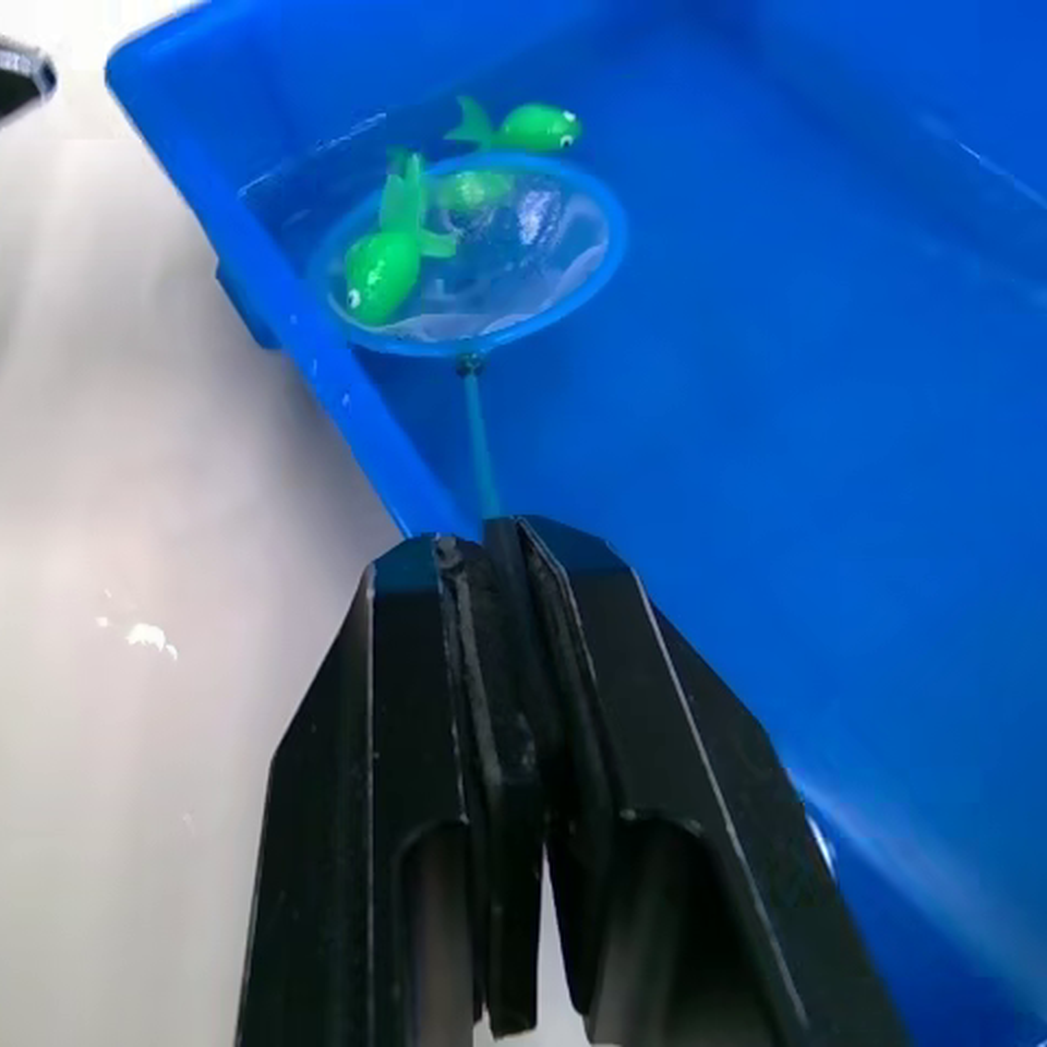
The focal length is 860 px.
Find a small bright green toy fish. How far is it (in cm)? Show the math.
Location: (535, 129)
Edges: (462, 122), (580, 134)
Size in the image = √((580 - 462)² + (134 - 122)²) = 119 px
Physical size ≈ 3.6 cm
Distance = focal length × physical size / size in the image = 860 × 3.6 / 119 = 26.0 cm
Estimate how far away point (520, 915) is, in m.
0.063
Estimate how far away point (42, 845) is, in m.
0.207
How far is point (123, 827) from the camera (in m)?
0.206
